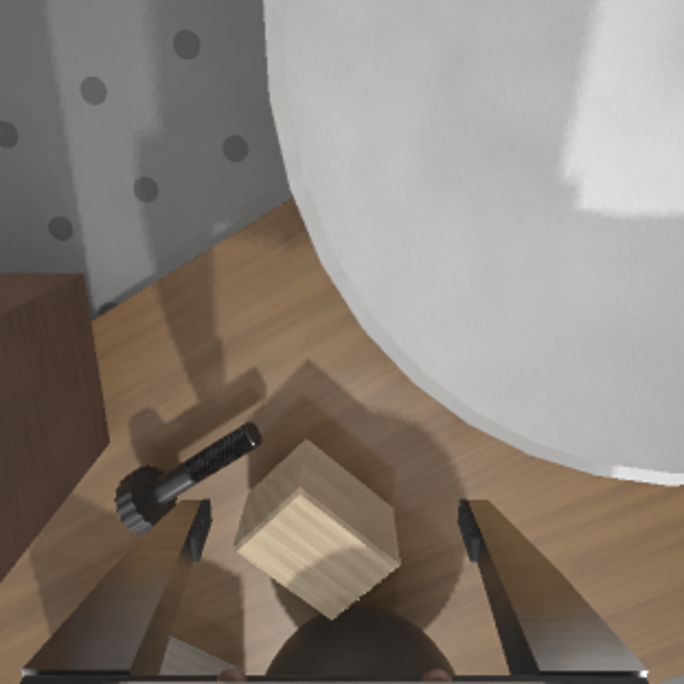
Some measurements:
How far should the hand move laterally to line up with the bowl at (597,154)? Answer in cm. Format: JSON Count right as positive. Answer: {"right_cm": 6.7}
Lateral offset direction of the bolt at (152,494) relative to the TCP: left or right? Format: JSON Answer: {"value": "left"}
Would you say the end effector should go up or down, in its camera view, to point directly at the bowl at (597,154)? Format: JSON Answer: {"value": "up"}
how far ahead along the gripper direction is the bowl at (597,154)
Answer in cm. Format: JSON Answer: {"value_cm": 1.5}
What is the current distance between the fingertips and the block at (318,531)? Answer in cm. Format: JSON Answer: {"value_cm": 0.7}
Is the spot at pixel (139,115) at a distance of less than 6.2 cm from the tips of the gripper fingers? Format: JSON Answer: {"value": false}
